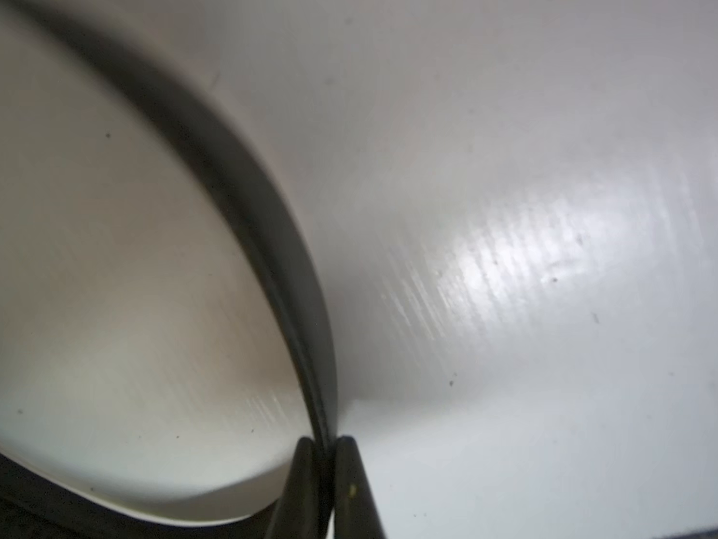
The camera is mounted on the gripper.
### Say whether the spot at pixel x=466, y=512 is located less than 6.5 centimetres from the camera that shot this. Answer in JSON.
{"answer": false}

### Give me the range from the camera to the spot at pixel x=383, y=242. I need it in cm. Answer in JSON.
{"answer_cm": 9.4}

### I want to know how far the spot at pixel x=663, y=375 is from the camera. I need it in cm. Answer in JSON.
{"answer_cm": 10.4}

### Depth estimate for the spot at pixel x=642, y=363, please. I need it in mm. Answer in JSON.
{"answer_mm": 103}

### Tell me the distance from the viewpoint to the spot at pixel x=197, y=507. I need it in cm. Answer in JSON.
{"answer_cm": 13.1}

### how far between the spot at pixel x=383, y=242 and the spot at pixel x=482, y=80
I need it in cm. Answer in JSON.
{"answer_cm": 4.4}

